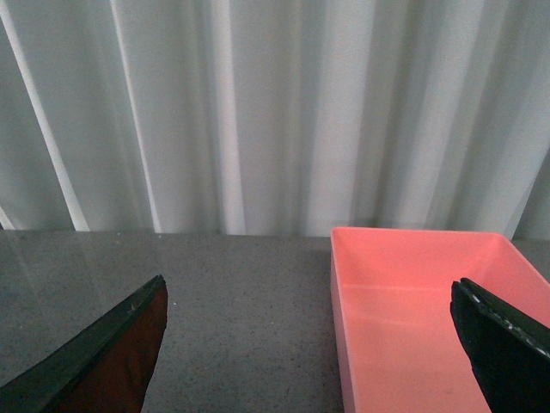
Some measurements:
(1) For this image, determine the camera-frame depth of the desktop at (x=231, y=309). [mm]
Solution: Its depth is about 504 millimetres.
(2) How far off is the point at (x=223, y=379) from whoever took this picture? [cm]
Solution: 40.5 centimetres from the camera.
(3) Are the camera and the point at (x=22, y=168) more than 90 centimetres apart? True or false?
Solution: false
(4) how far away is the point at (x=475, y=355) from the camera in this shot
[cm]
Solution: It's roughly 8.8 centimetres from the lens.
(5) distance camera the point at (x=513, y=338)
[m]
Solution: I'd say 0.075 metres.
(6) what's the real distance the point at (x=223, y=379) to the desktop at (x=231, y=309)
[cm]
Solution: ~11.3 centimetres
